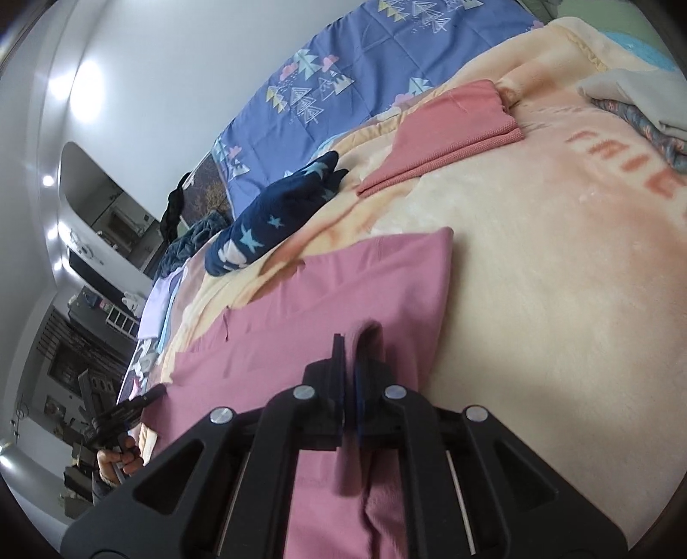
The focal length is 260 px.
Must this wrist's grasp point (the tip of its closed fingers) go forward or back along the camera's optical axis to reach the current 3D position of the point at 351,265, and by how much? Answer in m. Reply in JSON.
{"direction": "forward", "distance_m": 0.083}

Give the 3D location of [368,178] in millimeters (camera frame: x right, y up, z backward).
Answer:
(29, 109, -293)

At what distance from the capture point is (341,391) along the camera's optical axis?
8.5 cm

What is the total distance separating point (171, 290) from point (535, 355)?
3.613 feet

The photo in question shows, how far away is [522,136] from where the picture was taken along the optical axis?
0.169 metres

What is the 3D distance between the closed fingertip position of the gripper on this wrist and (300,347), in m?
0.073

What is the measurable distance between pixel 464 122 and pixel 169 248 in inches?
58.71

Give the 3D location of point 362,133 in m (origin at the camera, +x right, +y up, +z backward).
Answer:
(0.040, 0.300, -0.514)

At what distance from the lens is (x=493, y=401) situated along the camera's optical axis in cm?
9.1

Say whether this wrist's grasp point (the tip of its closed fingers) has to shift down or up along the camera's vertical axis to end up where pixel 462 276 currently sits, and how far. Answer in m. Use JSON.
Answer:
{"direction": "up", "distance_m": 0.034}

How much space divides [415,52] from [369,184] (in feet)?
2.494

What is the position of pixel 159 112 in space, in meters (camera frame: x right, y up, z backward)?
(-1.073, 0.931, -1.044)

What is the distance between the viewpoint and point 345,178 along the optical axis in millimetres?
459

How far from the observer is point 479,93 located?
0.944ft

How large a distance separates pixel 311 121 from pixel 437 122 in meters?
0.708

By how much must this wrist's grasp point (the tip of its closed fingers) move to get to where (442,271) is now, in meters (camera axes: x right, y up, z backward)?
(0.054, 0.038, -0.013)

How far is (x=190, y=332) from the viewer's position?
1.519 feet

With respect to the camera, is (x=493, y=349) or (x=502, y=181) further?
(x=502, y=181)

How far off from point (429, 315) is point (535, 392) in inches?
2.69

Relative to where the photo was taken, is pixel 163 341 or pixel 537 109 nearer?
pixel 537 109

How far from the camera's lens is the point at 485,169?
17.9 centimetres

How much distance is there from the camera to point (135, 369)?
76.6 centimetres

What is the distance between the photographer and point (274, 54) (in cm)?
81.4

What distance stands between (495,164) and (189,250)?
4.317ft

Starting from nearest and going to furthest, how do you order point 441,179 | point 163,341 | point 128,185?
point 441,179 → point 163,341 → point 128,185

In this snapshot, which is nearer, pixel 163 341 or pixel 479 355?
pixel 479 355

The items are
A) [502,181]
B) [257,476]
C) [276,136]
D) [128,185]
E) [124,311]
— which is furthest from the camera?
[124,311]
